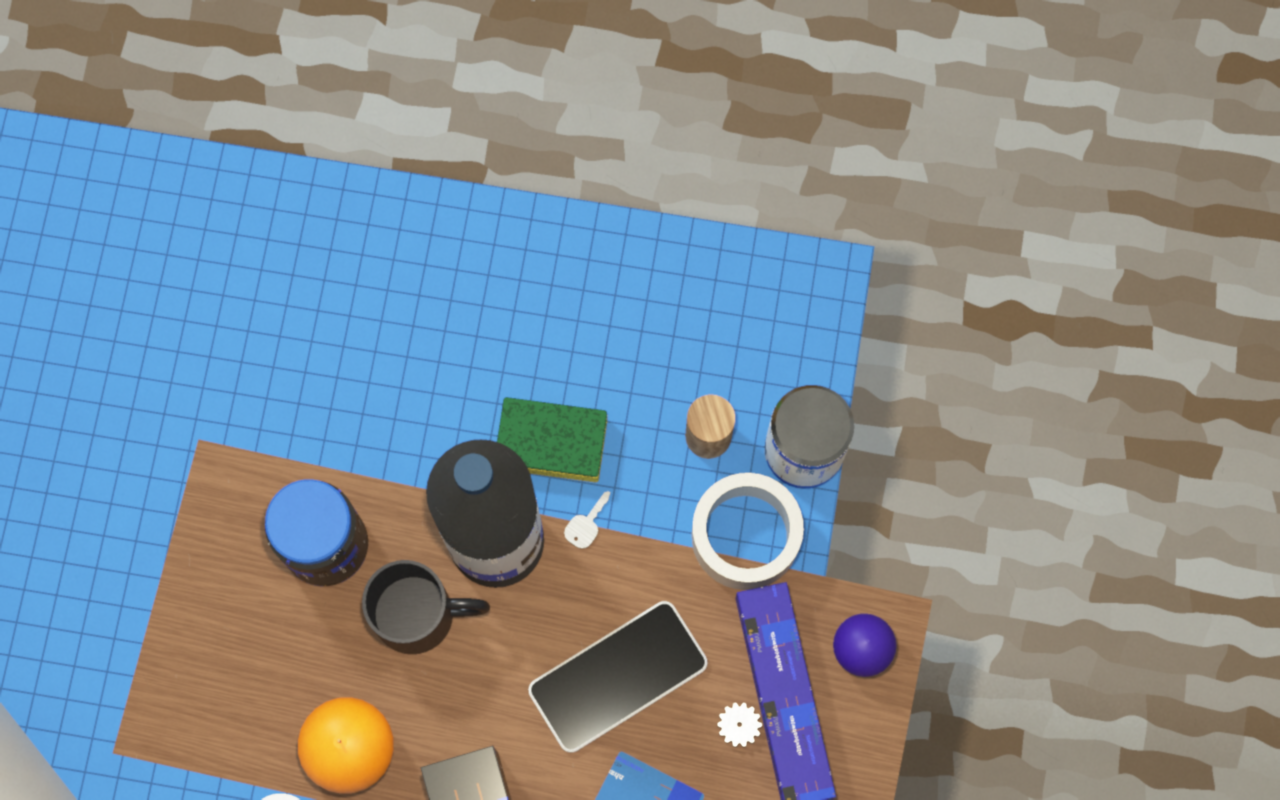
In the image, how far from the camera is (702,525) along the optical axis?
203.5 cm

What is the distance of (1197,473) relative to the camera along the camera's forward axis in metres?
3.044

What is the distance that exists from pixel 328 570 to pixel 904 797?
1.192 meters

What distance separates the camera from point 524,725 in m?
2.041

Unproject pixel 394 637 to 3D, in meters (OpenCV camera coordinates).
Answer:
(-0.223, 0.216, 2.055)

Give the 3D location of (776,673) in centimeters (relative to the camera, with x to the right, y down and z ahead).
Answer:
(12.2, 24.4, 201.4)

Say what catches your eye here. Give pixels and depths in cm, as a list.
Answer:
- can [808, 436]: 199.1 cm
- jar [316, 532]: 195.7 cm

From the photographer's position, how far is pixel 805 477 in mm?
2038

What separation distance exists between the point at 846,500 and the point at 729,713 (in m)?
1.032

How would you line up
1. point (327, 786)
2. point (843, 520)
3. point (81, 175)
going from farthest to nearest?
point (843, 520) → point (81, 175) → point (327, 786)

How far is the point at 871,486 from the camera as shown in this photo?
9.970 ft

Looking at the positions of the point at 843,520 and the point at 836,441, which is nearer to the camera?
the point at 836,441

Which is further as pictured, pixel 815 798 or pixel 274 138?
pixel 274 138

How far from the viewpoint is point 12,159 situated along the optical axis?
2166 mm

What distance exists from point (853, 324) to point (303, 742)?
638 millimetres

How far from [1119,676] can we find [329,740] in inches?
53.65

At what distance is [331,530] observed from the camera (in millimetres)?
1958

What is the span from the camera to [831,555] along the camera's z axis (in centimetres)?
301.7
